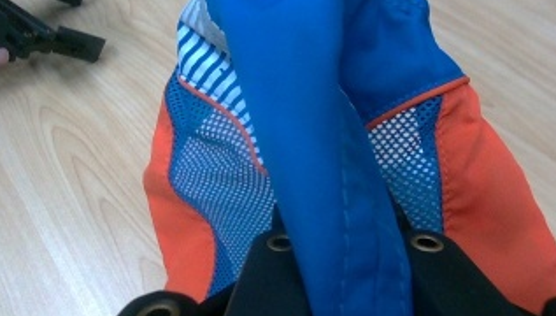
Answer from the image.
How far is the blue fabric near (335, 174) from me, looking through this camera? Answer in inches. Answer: It's roughly 2.7 inches from the lens.
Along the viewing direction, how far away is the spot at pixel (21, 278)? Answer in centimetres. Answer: Depth: 26.3 centimetres.
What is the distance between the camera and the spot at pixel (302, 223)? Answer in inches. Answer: Its depth is about 2.7 inches.
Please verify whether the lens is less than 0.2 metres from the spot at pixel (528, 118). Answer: No.
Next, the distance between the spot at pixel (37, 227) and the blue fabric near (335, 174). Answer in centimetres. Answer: The distance is about 28.5 centimetres.
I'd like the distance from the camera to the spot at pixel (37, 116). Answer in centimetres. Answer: About 33.7 centimetres from the camera.
